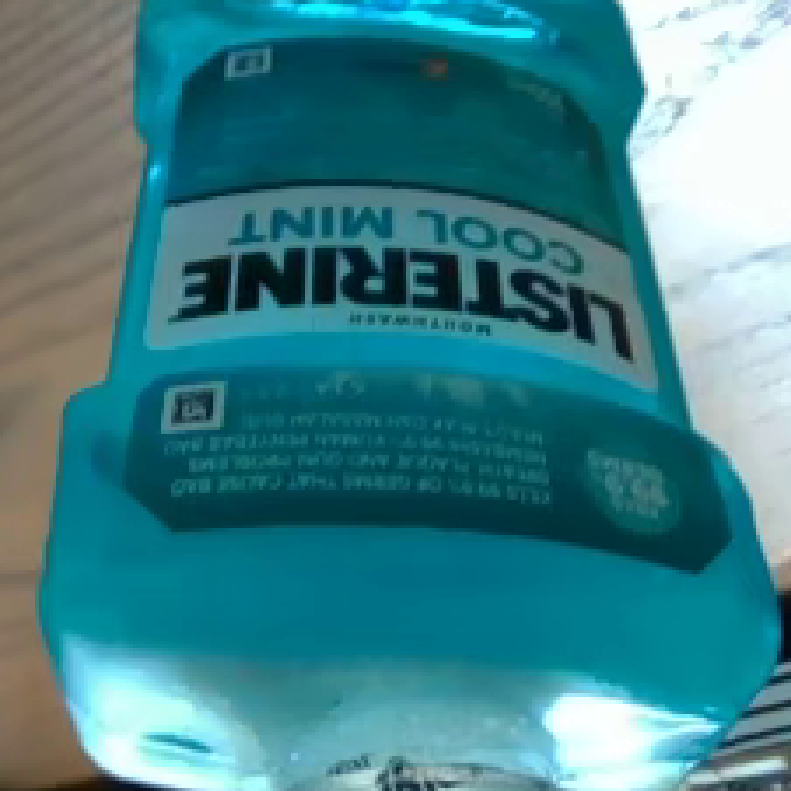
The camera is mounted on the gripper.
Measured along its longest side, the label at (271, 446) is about 2.4 in.
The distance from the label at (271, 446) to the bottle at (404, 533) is 0.6 in.
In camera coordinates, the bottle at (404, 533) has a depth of 4.0 in.
